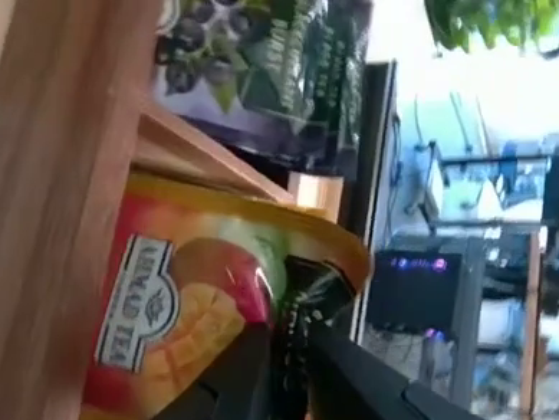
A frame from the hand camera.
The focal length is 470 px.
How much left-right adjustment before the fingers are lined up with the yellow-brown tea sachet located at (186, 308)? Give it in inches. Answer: Best guess: 1.0 inches left.
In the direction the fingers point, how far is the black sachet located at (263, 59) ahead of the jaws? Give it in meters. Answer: 0.052 meters or so.
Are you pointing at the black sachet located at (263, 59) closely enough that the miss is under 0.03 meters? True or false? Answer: False
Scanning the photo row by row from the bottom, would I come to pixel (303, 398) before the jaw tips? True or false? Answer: True.
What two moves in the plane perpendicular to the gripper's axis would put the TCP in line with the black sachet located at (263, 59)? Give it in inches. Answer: You'd move 0.2 inches left and 2.5 inches up.
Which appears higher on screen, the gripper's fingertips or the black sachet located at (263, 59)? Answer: The black sachet located at (263, 59) is higher in the photo.
